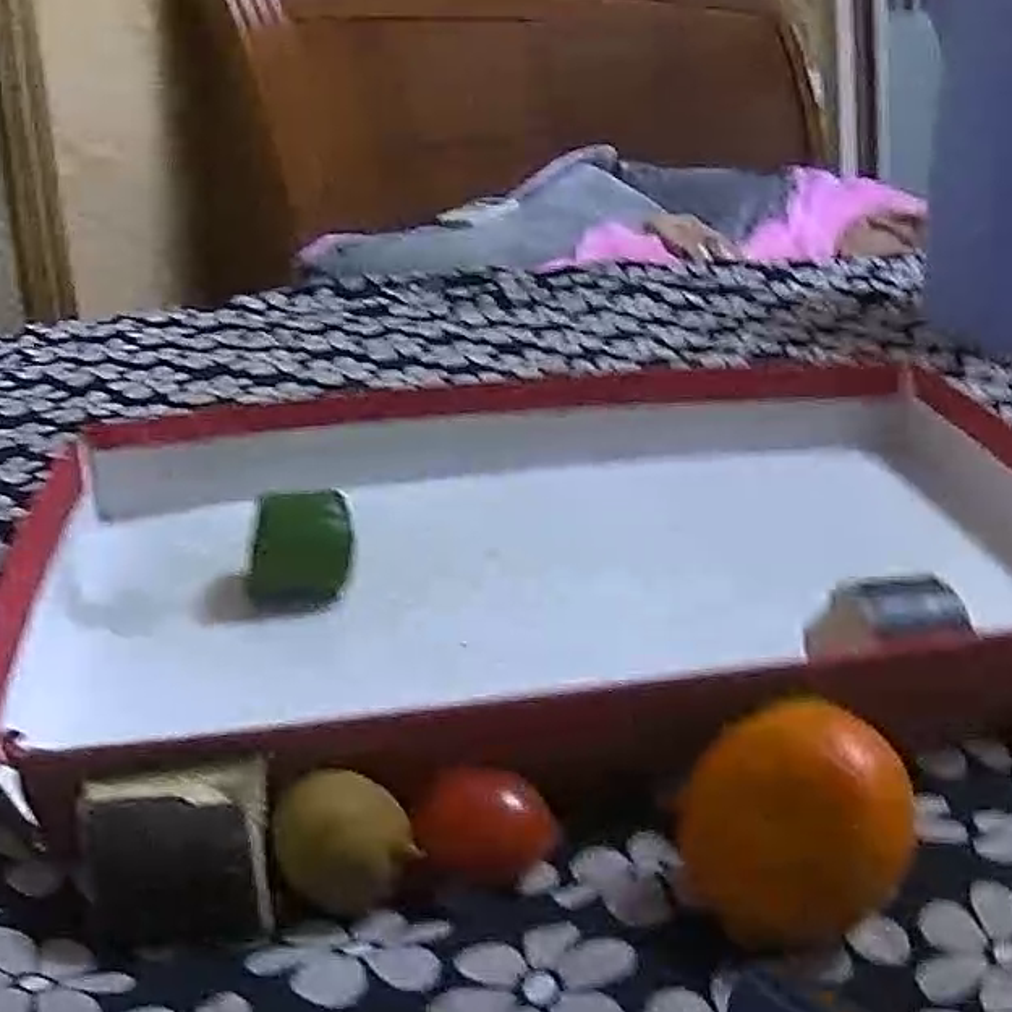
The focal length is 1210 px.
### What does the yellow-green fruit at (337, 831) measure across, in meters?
0.028 meters

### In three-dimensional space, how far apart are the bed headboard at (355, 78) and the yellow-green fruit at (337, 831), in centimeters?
133.0 centimeters

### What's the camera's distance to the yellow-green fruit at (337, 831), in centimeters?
23.3 centimeters

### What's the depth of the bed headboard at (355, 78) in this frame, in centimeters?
133.1 centimeters

